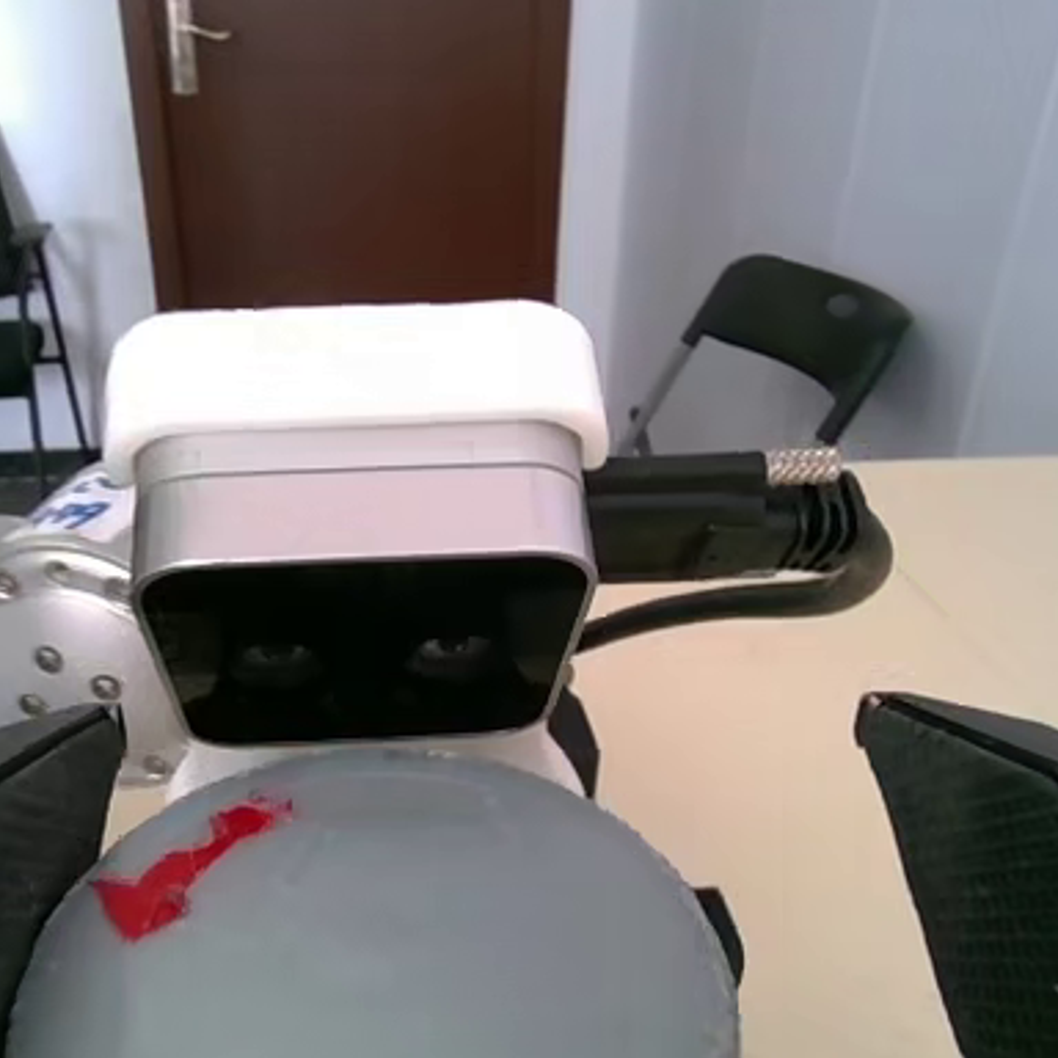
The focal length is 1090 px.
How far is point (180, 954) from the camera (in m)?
0.075
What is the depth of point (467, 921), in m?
0.075
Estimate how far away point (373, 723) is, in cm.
11.4
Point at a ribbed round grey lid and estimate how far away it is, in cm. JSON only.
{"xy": [370, 1045], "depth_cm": 6.7}
